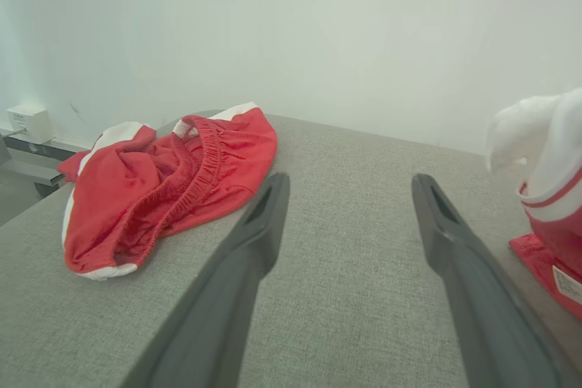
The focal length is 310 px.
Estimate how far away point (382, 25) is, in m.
0.578
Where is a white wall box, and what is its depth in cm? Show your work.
Position in the image: (29, 122)
Edge pixels: (23, 104), (36, 143)
Size in the image = √((36 − 23)² + (143 − 104)²) = 41 px
True size ≈ 10.9 cm
Distance from the camera = focal length × true size / size in the image = 310 × 10.9 / 41 = 82.4 cm
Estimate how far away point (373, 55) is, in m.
0.605
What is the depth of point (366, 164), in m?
0.380
